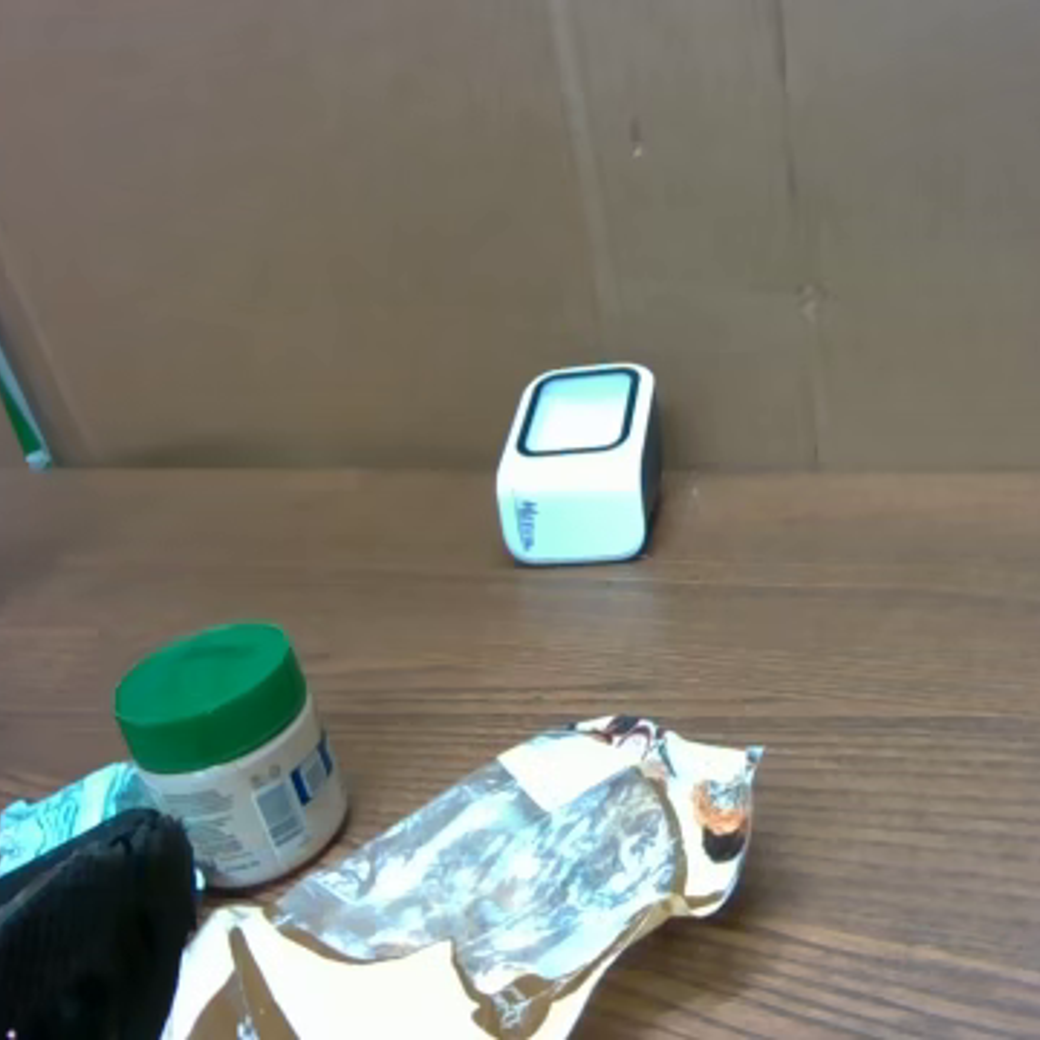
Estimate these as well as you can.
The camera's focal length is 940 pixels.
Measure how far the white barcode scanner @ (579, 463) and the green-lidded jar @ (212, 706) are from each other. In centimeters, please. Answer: Approximately 26.8 cm
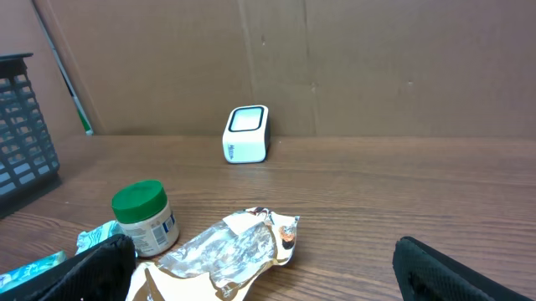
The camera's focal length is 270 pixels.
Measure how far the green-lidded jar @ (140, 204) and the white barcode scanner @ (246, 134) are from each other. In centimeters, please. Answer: Approximately 26.8 cm
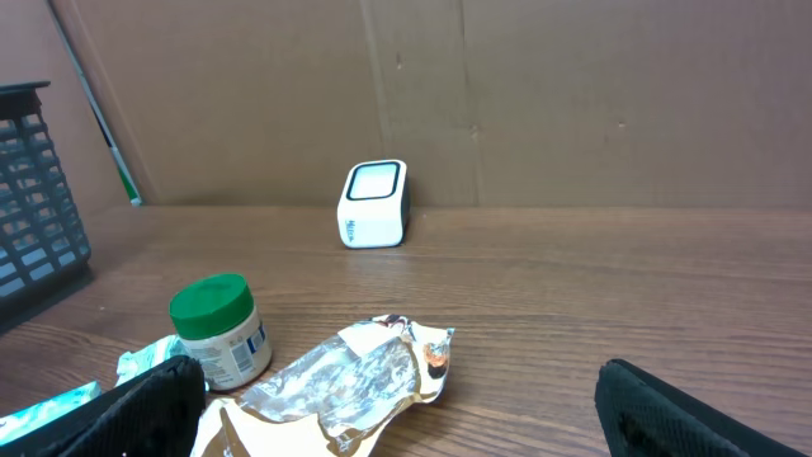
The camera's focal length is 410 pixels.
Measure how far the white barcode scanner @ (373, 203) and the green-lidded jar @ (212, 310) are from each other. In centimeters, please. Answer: Approximately 26.8 cm
